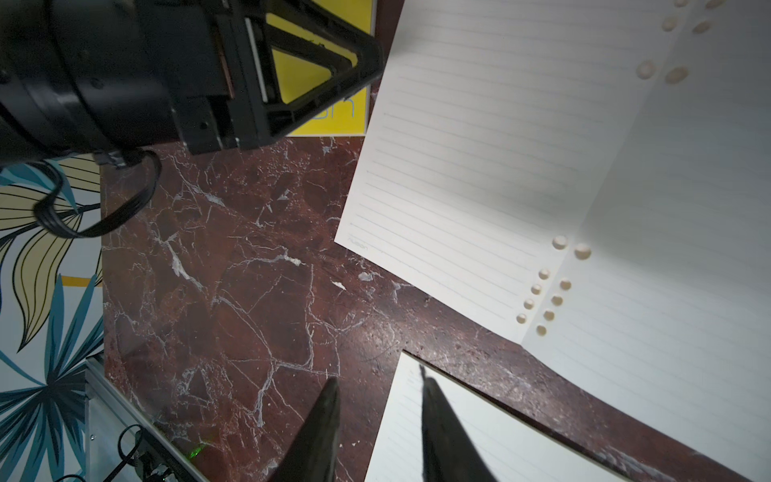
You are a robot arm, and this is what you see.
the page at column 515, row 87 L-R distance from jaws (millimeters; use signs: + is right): +78
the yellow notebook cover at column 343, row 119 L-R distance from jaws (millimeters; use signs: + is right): -29
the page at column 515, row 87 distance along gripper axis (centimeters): 11.6
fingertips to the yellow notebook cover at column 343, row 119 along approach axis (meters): 0.160
